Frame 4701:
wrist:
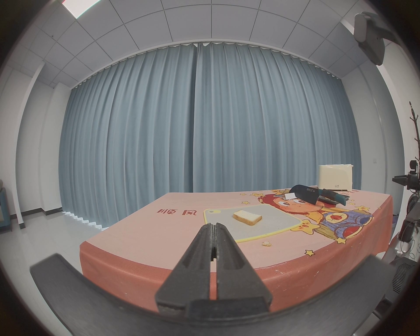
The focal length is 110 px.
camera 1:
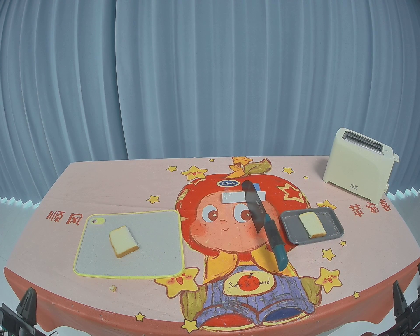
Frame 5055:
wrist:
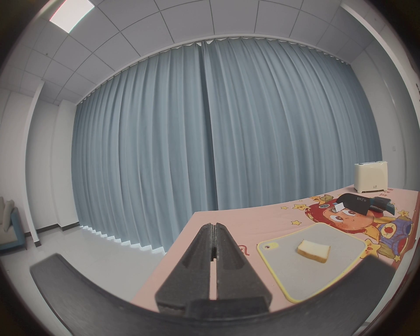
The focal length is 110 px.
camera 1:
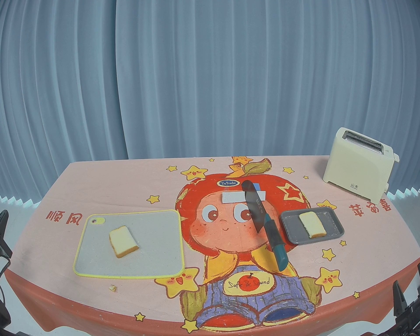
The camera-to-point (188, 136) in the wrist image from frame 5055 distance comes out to 111 cm.
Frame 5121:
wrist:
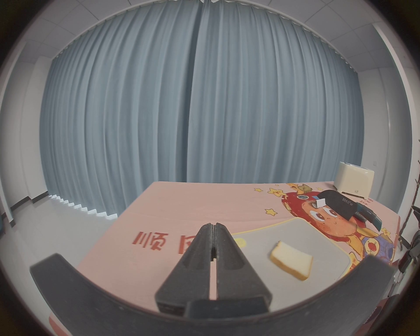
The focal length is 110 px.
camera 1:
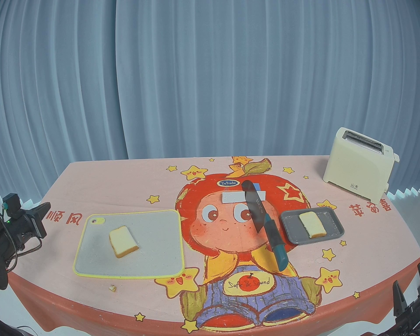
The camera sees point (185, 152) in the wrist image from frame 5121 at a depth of 94 cm.
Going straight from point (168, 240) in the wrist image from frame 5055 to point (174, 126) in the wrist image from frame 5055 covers 133 cm.
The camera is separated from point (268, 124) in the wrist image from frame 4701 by 118 cm.
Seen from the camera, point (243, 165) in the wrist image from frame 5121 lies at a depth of 101 cm.
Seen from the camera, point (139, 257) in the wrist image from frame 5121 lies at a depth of 15 cm.
